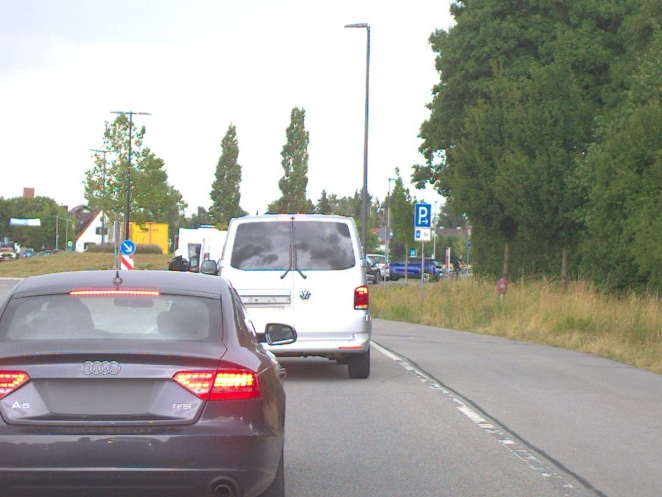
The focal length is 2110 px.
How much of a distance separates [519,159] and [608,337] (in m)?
26.6

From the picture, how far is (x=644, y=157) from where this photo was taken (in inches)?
2007

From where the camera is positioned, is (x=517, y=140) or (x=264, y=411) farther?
(x=517, y=140)

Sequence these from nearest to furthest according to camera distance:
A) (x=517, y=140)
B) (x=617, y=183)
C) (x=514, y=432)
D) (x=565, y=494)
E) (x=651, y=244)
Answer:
(x=565, y=494), (x=514, y=432), (x=651, y=244), (x=617, y=183), (x=517, y=140)

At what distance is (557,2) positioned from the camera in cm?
7807

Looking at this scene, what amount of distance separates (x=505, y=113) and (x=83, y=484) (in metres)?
56.3

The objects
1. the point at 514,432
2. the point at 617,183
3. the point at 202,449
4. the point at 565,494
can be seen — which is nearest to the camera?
the point at 202,449

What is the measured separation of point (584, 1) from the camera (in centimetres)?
7757

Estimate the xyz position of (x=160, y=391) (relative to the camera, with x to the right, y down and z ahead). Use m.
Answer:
(-0.83, 0.69, 10.21)

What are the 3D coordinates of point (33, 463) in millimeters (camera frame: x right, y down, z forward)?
(-1429, 1026, 10088)

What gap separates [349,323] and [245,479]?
14314 mm

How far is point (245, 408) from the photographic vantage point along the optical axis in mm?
10306

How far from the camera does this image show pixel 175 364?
1027cm

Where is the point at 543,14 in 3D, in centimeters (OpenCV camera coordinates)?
(798, -873, 7957)

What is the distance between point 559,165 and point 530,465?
146 ft

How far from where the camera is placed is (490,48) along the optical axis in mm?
79820

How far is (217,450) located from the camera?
10152mm

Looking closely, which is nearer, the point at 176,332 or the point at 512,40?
the point at 176,332

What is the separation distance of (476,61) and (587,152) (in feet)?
68.7

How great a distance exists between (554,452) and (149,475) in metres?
6.63

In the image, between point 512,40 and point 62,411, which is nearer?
point 62,411

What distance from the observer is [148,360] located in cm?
1006

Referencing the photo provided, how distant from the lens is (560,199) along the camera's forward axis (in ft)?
196
